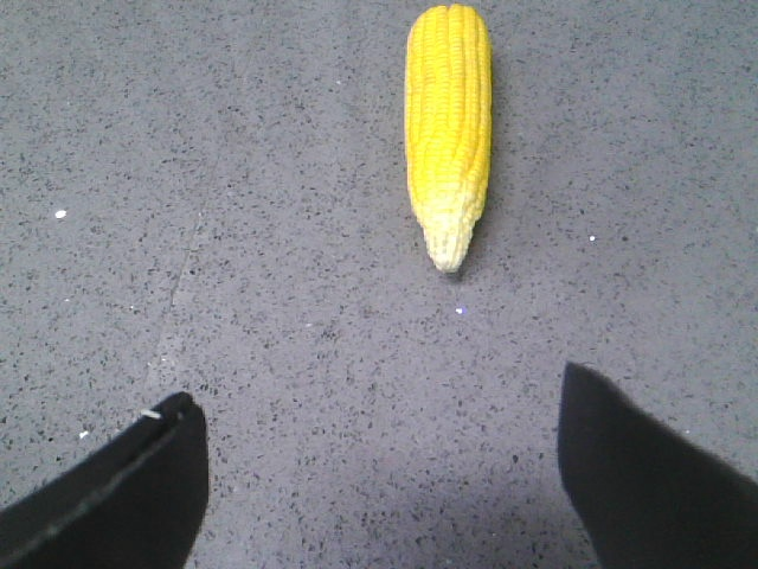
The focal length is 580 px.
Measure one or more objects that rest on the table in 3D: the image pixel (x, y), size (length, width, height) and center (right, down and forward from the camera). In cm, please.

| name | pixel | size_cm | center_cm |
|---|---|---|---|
| yellow toy corn | [448, 72] | [16.9, 4.7, 4.6] | [3.7, -8.0, 32.8] |

